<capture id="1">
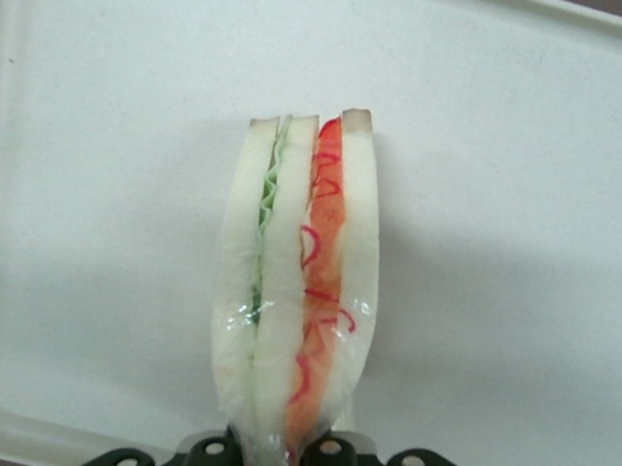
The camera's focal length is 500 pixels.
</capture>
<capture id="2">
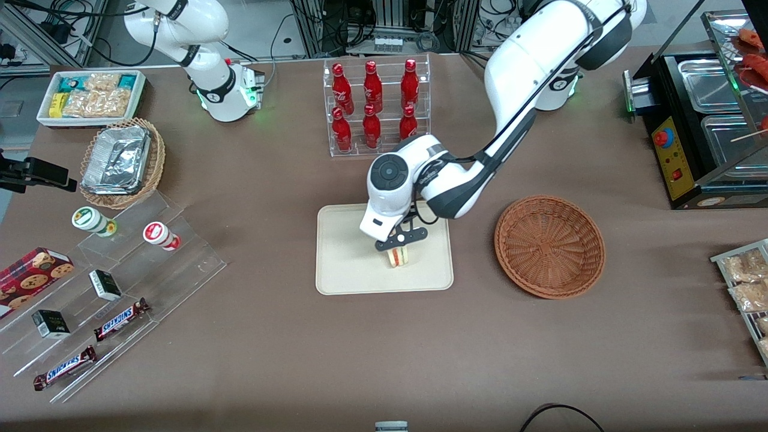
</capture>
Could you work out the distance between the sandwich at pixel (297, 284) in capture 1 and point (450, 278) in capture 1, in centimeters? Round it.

around 11 cm

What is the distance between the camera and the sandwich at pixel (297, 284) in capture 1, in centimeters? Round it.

around 14 cm

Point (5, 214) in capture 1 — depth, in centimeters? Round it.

around 23 cm

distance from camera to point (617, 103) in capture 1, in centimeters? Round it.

around 21 cm

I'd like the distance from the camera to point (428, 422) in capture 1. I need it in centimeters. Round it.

around 24 cm

